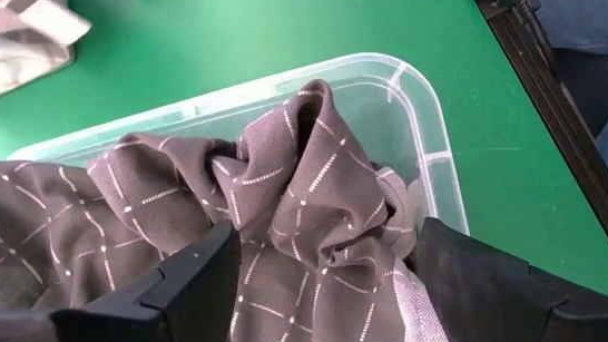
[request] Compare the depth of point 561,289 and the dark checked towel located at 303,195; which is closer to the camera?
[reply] point 561,289
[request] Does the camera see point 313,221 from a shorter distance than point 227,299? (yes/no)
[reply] no
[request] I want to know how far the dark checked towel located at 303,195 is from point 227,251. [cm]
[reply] around 7.6 cm
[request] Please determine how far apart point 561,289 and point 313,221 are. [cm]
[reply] around 11.9 cm
